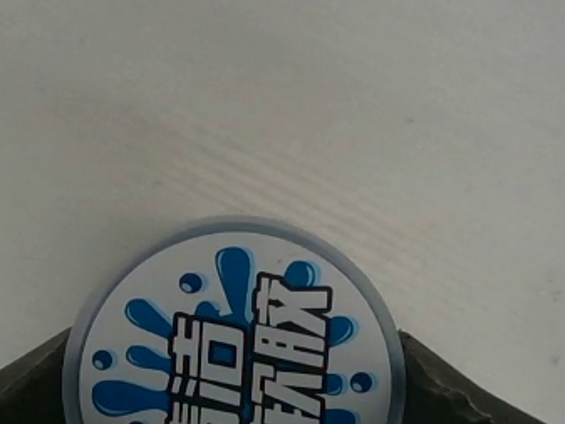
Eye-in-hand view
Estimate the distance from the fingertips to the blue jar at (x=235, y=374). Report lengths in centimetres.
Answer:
Looks like 3.1 centimetres.
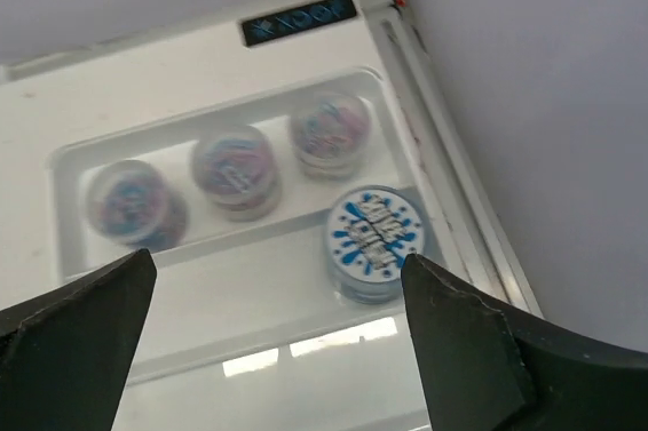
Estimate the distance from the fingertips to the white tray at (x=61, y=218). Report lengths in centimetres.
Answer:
Looks like 25.6 centimetres.
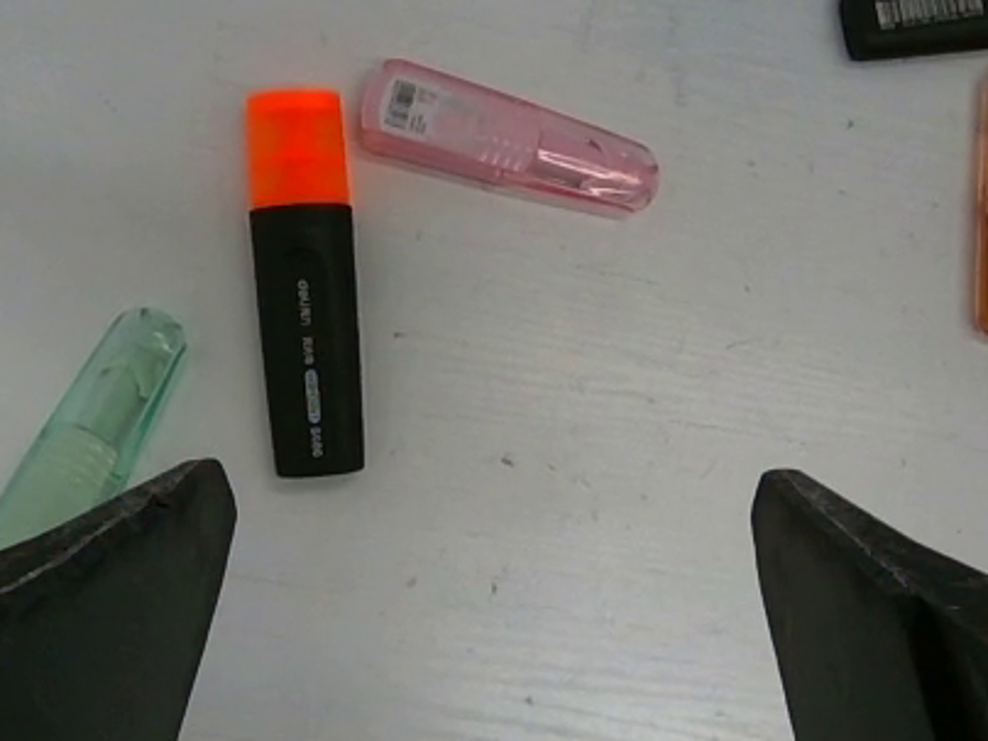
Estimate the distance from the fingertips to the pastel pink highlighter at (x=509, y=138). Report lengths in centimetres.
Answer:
Looks like 14.4 centimetres.
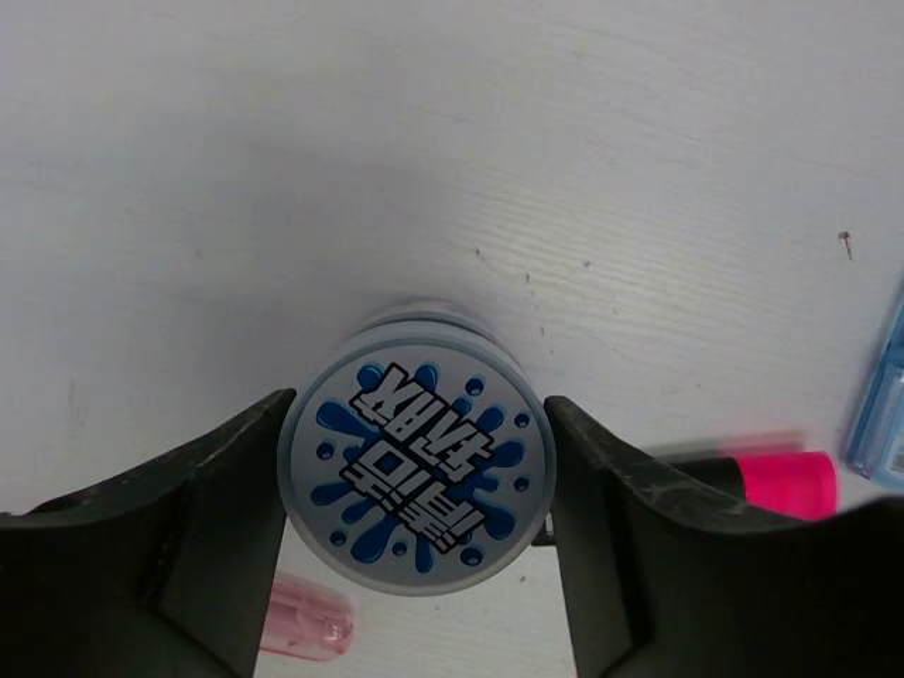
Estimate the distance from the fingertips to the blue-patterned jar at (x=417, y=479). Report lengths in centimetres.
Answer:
Looks like 2.9 centimetres.
